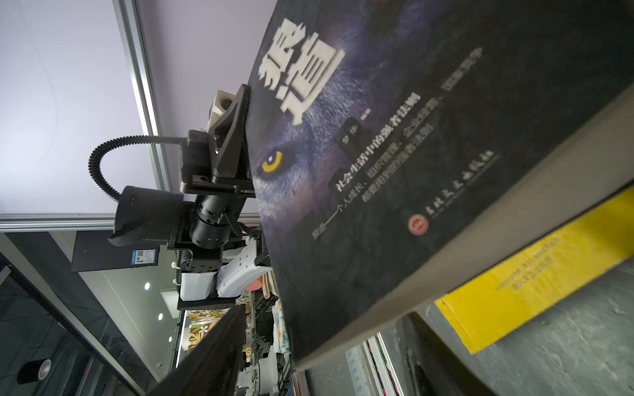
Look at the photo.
Operator: Less than 200 mm from the camera: is that where point column 239, row 291 is? Write 1 for yes and 0 for no.
Robot: 0
Operator: Depth to point column 277, row 365, please. Give it in millimeters.
Robot: It's 899 mm away.
Operator: Distance of point column 297, row 44 from the lens (millimeters)?
Robot: The camera is 140 mm from point column 297, row 44.
